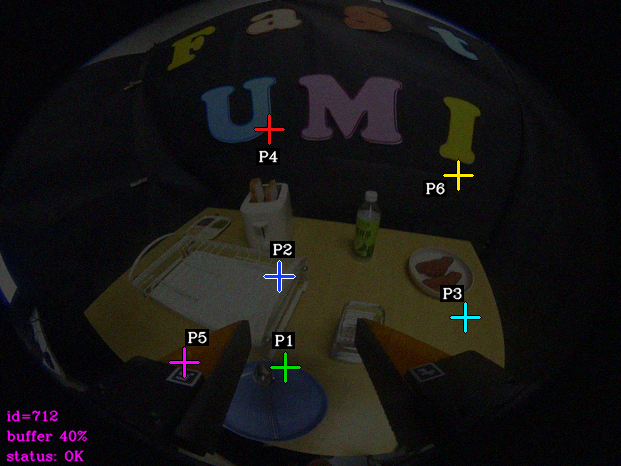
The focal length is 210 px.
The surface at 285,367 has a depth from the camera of 0.288 meters.
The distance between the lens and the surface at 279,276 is 0.507 meters.
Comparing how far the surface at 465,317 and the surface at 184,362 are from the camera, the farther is the surface at 465,317.
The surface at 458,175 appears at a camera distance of 0.616 meters.
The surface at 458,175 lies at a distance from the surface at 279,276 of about 0.737 meters.
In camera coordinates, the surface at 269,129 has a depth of 0.671 meters.
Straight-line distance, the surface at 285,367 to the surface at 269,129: 0.796 meters.
